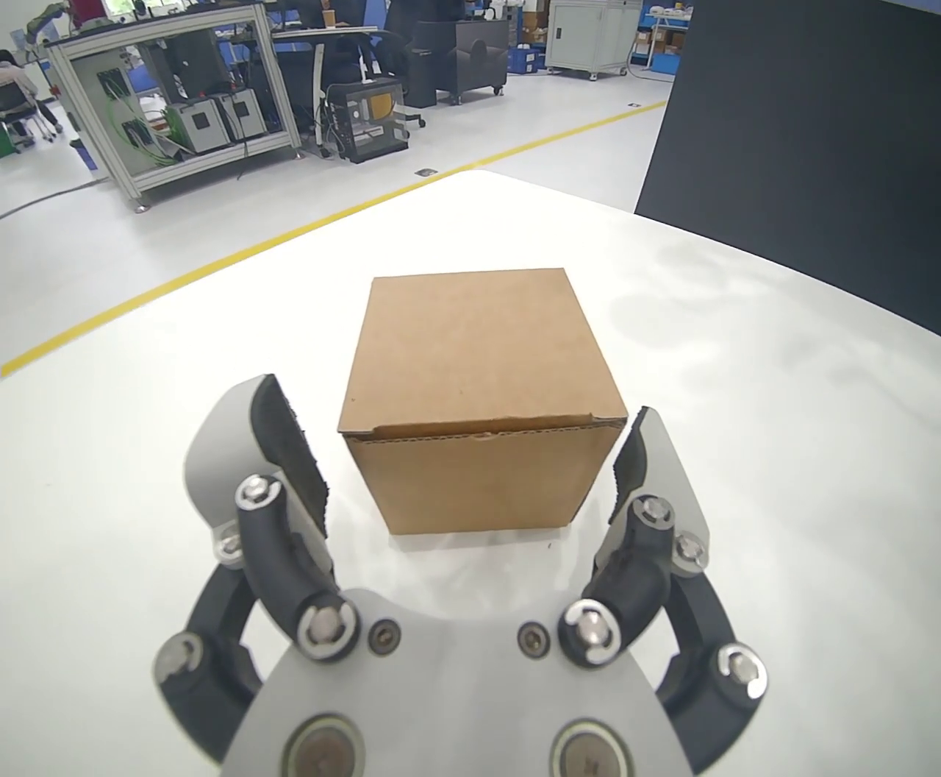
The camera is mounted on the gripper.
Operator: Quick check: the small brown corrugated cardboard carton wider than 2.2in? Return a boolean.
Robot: True
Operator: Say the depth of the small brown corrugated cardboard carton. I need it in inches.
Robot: 3.9in.
